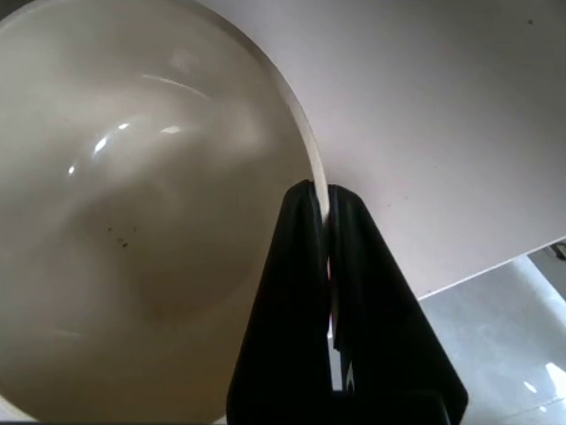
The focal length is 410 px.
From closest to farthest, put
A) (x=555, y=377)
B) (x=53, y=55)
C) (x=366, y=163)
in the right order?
(x=53, y=55), (x=366, y=163), (x=555, y=377)

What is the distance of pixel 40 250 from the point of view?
0.17 meters

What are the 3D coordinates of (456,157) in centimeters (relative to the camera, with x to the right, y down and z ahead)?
(7.9, -2.5, 18.4)

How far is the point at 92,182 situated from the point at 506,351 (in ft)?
1.82

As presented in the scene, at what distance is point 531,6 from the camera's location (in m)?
0.18

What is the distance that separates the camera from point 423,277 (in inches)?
7.25

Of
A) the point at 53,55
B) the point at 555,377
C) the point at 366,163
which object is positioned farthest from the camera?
the point at 555,377

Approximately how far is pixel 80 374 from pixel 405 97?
18.1cm

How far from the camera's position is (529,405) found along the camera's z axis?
1.719ft

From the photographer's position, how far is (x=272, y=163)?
0.16 metres

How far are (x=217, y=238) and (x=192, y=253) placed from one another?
0.045 ft

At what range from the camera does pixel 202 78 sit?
160mm

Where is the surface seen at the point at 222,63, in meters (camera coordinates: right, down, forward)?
(-0.022, -0.054, 0.147)

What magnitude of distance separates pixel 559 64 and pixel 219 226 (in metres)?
0.16

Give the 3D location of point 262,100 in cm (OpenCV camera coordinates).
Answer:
(-0.7, -4.0, 14.6)

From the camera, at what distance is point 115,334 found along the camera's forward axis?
0.17 meters

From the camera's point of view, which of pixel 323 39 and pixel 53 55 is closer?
pixel 53 55

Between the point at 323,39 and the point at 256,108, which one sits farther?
the point at 323,39

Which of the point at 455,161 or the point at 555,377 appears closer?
the point at 455,161

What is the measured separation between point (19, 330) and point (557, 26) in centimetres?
25.3

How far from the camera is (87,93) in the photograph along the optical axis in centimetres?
16.6

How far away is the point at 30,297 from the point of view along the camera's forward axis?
0.16 m

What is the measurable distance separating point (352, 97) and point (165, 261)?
11.8cm
